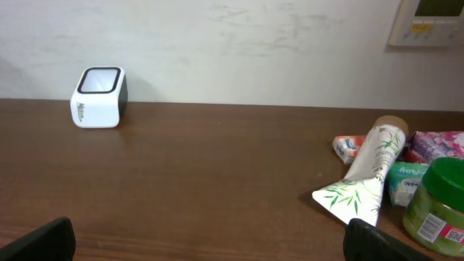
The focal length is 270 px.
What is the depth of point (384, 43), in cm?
55.2
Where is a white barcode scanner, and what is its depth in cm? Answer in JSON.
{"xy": [99, 99], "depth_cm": 50.4}
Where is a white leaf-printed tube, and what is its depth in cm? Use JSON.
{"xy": [350, 198], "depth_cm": 31.5}
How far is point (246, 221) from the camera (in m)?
0.322
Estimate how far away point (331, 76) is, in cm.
59.3
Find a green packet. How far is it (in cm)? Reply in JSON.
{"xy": [407, 172], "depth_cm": 35.6}
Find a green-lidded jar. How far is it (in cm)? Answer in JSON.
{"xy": [438, 215], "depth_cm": 26.6}
